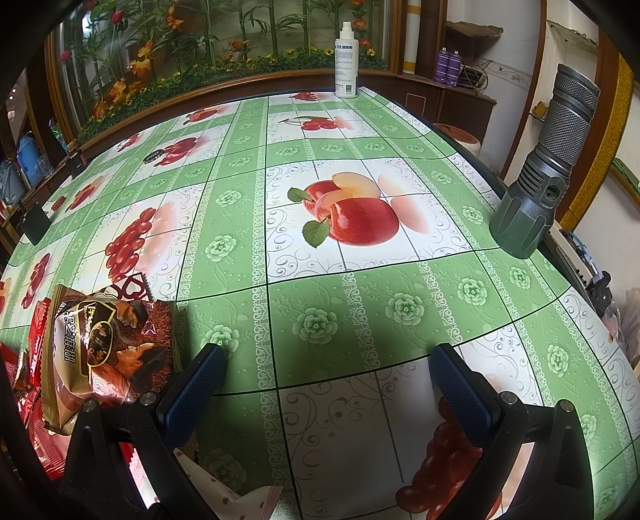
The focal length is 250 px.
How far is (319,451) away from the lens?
0.087m

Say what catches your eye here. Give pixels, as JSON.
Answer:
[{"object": "pale dotted packet", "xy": [232, 496]}, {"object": "grey flashlight", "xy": [544, 172]}, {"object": "brown packet", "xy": [100, 352]}]

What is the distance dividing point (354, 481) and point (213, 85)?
51.95 inches

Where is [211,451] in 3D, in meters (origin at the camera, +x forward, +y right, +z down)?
(0.083, -0.054, 0.081)

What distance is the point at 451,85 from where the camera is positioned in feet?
2.816

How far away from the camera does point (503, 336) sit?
116 mm

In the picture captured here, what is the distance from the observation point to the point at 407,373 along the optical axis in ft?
0.352

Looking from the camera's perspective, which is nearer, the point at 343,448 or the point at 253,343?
the point at 343,448

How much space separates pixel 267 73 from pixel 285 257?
45.98 inches

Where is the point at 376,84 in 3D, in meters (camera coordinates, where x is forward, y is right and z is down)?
(0.934, 0.247, -0.953)

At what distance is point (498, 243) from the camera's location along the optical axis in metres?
0.159

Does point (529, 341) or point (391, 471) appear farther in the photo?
point (529, 341)

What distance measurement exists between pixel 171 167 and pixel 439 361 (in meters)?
0.333

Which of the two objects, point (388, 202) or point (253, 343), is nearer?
point (253, 343)

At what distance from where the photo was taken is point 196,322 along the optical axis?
0.124 metres

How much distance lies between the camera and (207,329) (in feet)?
0.397

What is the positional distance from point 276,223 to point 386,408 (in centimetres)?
13.6

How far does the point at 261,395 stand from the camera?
10.2 cm
